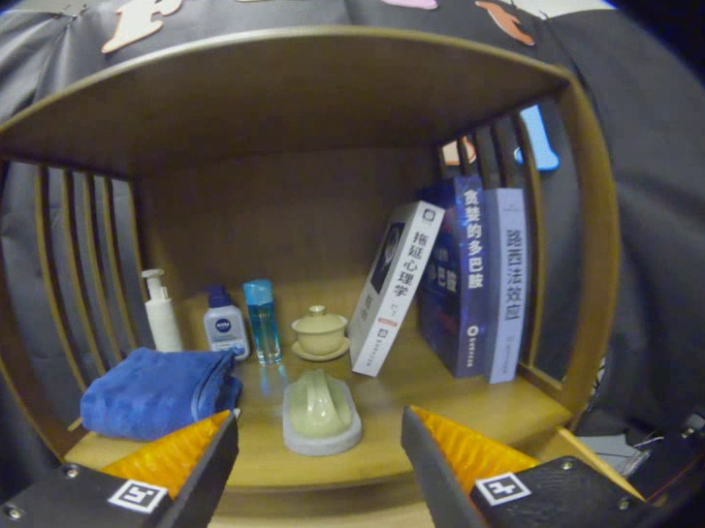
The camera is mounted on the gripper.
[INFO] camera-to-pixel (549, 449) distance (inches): 8.9
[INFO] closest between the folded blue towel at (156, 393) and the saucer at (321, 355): folded blue towel
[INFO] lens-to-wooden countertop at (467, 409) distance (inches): 11.4
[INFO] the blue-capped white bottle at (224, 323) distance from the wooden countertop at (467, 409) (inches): 14.1
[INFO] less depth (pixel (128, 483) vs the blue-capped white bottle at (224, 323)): pixel (128, 483)
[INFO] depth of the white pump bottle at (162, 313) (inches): 16.1
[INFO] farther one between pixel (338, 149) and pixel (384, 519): pixel (338, 149)
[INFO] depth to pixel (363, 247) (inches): 21.4
